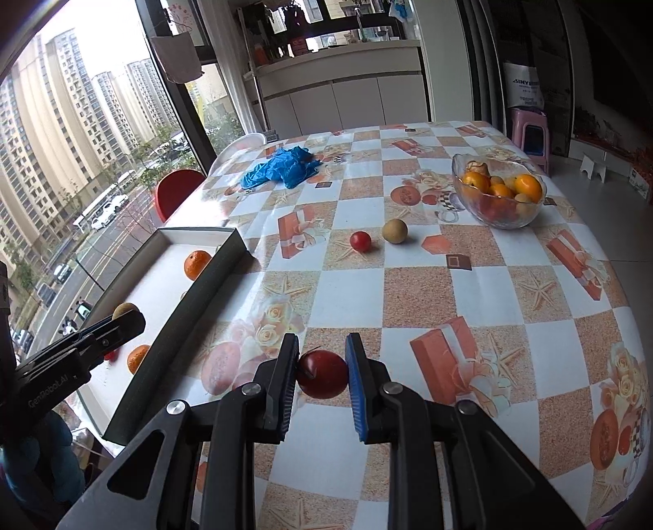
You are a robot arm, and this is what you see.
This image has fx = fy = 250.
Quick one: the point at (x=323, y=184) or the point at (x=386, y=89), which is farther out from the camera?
point at (x=386, y=89)
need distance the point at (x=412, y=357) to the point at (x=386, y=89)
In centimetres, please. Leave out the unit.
161.3
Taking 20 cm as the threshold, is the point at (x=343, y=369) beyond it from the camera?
no
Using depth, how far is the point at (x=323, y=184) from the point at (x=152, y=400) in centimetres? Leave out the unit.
37.8
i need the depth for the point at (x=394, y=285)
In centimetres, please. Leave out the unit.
21.9
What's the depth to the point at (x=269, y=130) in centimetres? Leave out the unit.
137.3
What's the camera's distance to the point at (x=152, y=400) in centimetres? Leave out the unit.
19.2
